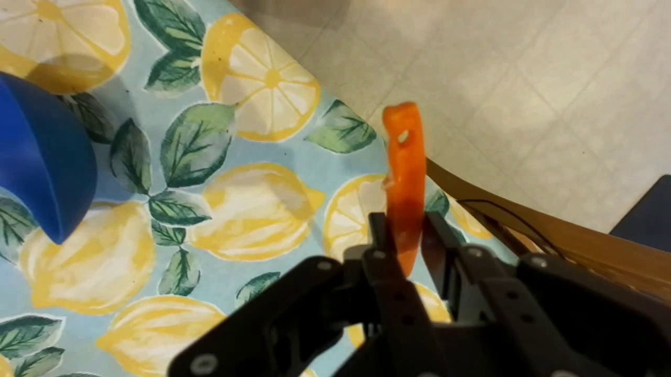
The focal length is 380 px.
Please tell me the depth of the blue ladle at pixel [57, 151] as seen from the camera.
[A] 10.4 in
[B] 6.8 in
B
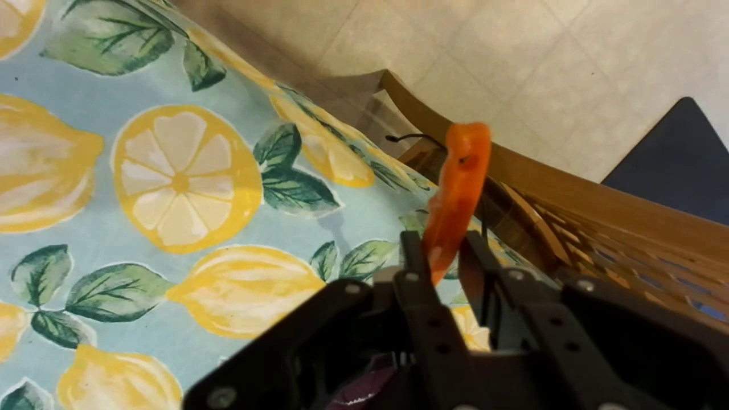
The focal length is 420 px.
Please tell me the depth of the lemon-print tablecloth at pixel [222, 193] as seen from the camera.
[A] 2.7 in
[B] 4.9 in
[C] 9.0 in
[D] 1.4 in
C
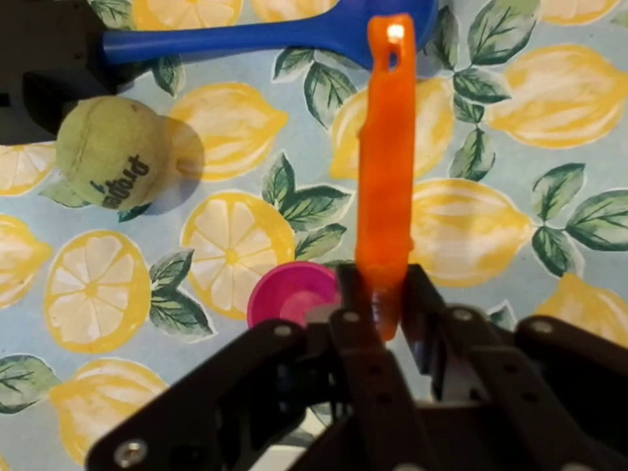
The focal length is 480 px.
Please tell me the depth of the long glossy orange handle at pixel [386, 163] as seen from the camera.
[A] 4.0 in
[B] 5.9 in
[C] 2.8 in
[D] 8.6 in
B
